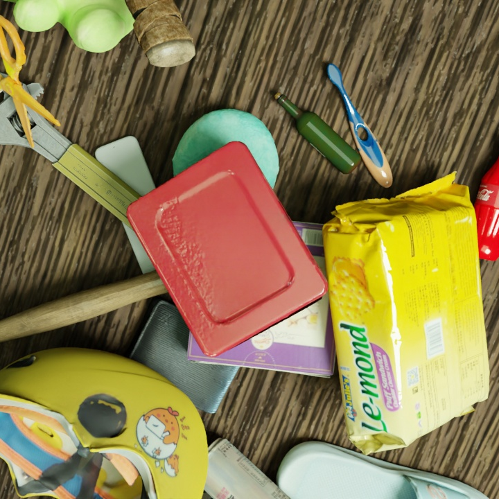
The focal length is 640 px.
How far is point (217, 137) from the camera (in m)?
0.611
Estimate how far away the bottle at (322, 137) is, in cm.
62.4
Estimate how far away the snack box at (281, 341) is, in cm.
62.8
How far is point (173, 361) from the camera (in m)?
0.650
